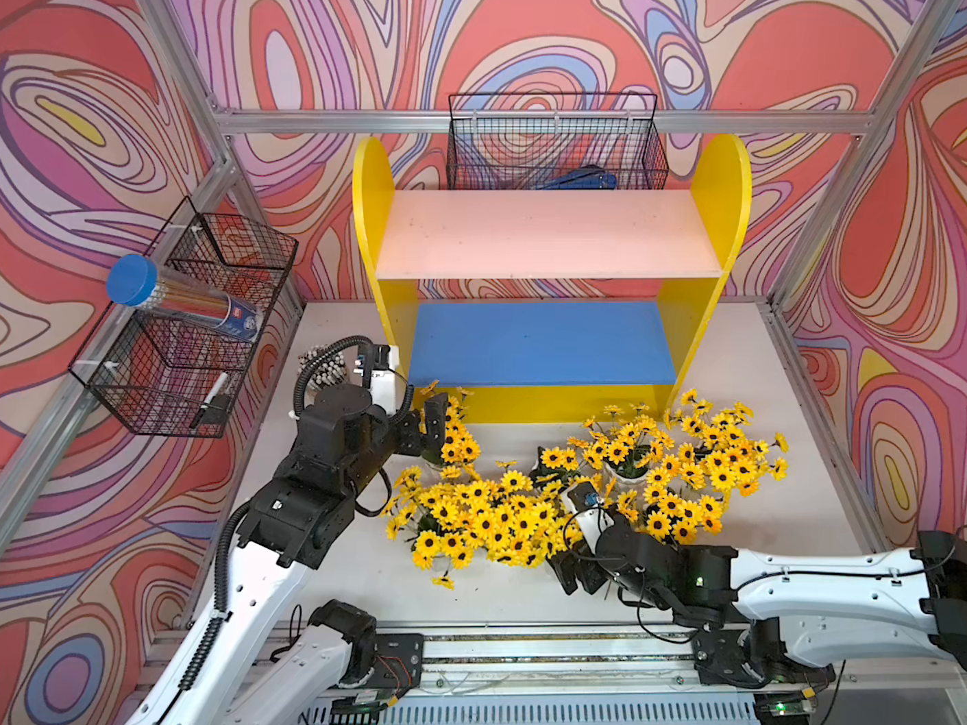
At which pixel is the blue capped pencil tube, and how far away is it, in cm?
(133, 280), 64.0 cm
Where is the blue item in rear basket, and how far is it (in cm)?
(595, 177), 87.8 cm
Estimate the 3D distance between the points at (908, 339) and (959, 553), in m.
0.515
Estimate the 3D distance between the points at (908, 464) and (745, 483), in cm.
31.5
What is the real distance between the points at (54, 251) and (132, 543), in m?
0.421
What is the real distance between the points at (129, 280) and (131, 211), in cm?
16.5
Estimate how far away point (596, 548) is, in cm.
61.6
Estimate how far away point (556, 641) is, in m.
0.774
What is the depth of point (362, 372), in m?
0.566
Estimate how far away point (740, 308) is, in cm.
124.7
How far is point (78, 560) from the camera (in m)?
0.639
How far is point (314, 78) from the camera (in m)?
0.869
